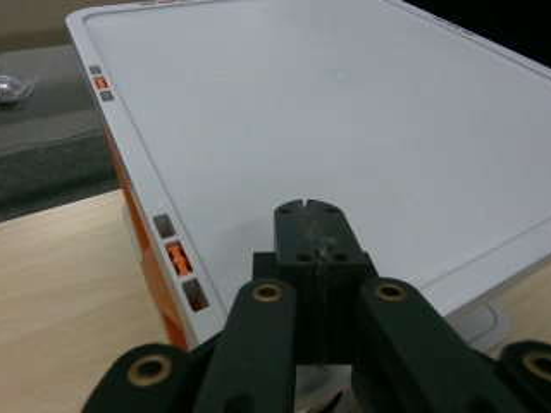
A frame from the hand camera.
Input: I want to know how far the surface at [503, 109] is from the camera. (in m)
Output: 0.186 metres or so.
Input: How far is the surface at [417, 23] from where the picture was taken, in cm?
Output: Looks like 26.4 centimetres.
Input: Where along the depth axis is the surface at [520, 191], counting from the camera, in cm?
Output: 14.1 centimetres, roughly.
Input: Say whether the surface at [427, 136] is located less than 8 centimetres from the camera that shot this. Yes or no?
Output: No
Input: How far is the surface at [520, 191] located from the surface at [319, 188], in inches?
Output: About 3.1 inches apart.
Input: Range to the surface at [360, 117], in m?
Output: The camera is 0.172 metres from the surface at [360, 117].
